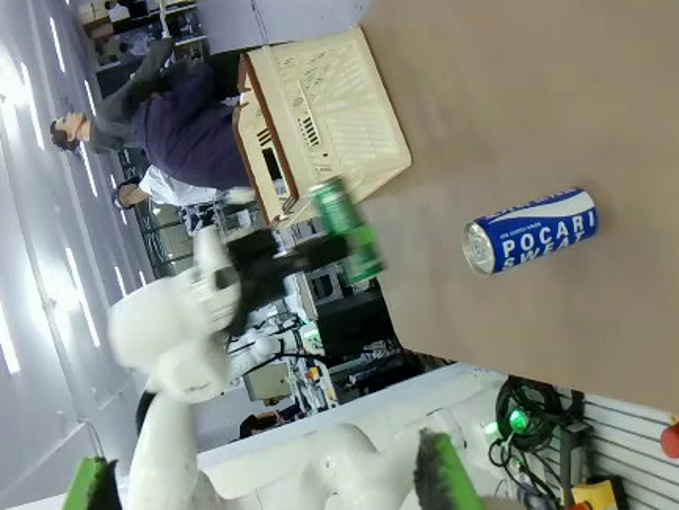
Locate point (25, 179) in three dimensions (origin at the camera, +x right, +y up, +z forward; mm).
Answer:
(-2520, 660, 4060)

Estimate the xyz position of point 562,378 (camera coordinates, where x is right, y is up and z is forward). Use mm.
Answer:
(281, -148, 656)

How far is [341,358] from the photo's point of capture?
4110 millimetres

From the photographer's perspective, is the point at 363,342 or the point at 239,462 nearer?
the point at 239,462

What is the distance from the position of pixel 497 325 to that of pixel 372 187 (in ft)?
1.174

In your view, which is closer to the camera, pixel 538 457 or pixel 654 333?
pixel 654 333

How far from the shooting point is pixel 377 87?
0.896m

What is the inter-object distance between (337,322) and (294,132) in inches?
129.79

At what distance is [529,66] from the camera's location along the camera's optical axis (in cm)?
54.4

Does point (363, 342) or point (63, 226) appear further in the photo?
point (63, 226)

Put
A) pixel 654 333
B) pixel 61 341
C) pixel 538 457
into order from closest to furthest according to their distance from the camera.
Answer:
pixel 654 333
pixel 538 457
pixel 61 341

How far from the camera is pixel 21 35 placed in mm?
4692

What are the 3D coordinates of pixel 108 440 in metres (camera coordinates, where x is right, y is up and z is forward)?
(-1.869, -1.501, 4.152)

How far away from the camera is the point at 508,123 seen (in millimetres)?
617

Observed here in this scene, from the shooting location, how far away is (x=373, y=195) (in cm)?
114.5

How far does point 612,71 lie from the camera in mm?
436

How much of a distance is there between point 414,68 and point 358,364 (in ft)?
11.627

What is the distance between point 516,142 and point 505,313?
25.1cm

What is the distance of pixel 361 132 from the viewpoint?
88.4 cm

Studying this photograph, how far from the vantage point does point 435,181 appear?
0.848 m

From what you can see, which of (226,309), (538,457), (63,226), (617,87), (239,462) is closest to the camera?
(617,87)

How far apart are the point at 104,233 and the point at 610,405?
5576mm

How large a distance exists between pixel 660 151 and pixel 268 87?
0.601 meters
